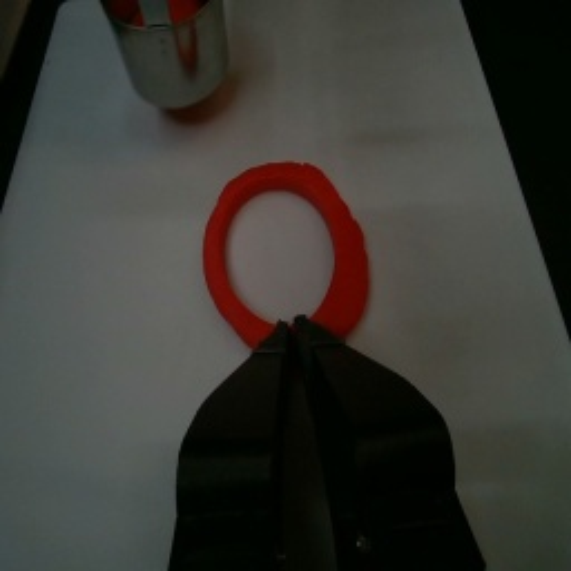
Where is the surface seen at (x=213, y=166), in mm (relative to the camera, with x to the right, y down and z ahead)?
(-40, -50, 192)

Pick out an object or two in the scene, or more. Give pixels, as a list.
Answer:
- flat red dough ring (224, 235)

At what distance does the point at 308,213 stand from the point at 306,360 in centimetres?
7.2

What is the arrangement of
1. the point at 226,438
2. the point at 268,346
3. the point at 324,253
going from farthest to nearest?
the point at 324,253, the point at 268,346, the point at 226,438

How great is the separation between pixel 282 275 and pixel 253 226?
0.03m

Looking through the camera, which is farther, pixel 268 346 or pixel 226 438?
pixel 268 346

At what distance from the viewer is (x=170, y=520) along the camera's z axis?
0.14m

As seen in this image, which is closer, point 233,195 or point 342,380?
point 342,380

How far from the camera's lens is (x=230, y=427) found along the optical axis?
7.8 centimetres

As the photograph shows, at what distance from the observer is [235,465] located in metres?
0.07

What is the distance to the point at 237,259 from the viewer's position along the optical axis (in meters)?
0.17

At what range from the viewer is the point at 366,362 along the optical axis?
0.10 metres

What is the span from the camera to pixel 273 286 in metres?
0.17

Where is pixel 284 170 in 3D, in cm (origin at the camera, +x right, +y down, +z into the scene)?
(-0.1, -4.4, 17.7)

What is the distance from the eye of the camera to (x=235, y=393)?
0.09 metres

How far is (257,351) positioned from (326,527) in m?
0.06

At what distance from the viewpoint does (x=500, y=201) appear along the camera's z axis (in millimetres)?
175

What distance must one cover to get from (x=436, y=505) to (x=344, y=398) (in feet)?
0.09
